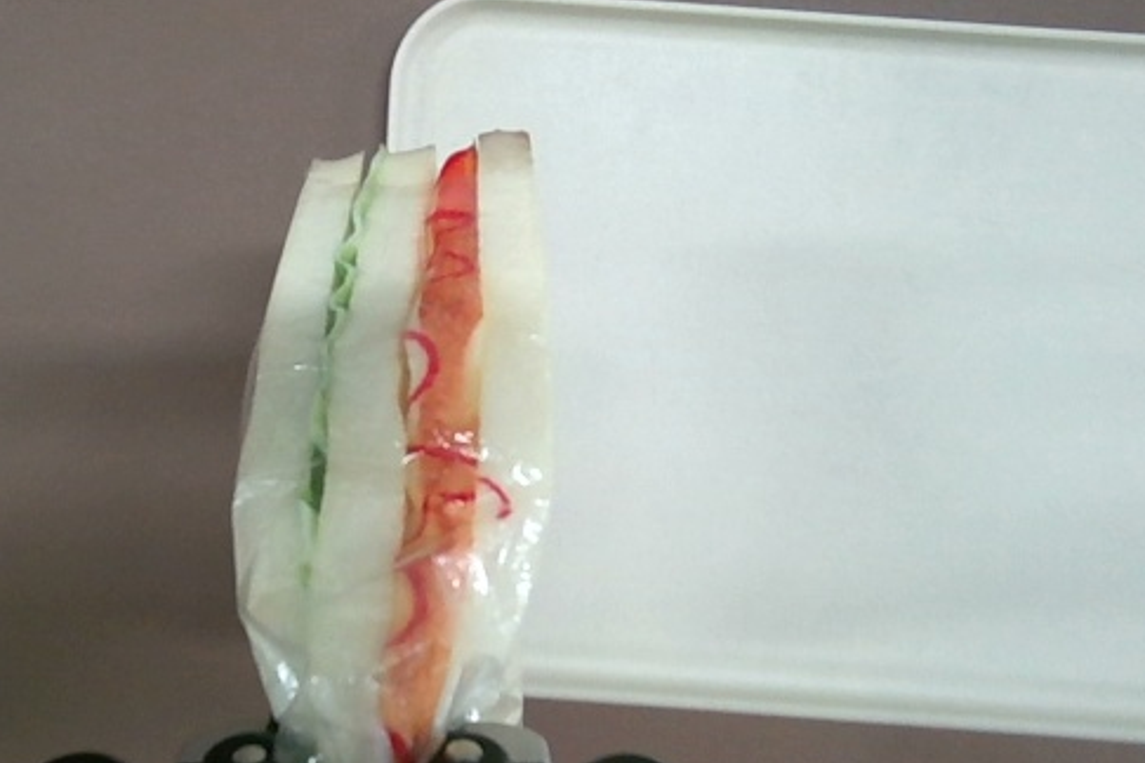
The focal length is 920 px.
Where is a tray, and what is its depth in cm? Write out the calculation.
Location: (846, 354)
Edges: (774, 714), (822, 14)
Apparent span = sqrt((822 - 774)**2 + (714 - 14)**2) = 702 px
Actual span ~ 27.4 cm
Depth = focal length * actual span / apparent span = 920 * 27.4 / 702 = 35.9 cm
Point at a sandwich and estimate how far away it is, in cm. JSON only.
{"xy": [401, 495], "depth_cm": 13.3}
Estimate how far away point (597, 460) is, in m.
0.360
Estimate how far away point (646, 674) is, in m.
0.375
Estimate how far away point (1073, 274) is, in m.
0.343
